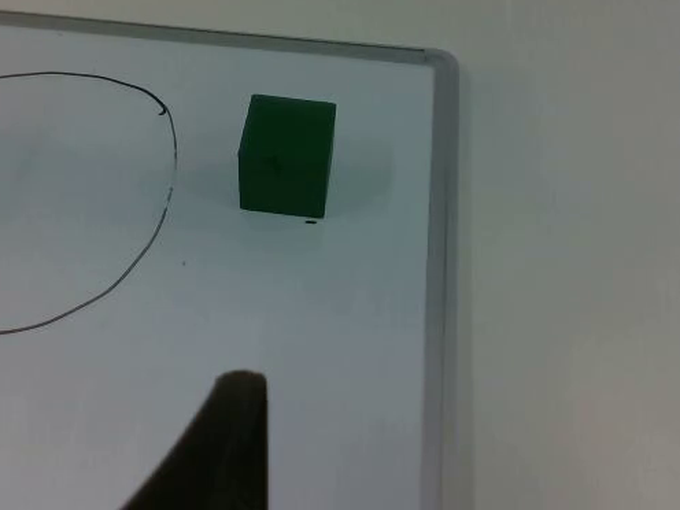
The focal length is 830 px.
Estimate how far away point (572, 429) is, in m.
0.398
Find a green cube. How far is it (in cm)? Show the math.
Position in the image: (285, 154)
Edges: (278, 213), (291, 97)
Apparent span = √((291 - 278)² + (213 - 97)²) = 117 px
Physical span ≈ 6.6 cm
Depth = focal length × physical span / apparent span = 830 × 6.6 / 117 = 46.8 cm
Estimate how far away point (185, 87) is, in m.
0.555
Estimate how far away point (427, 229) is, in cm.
47.6
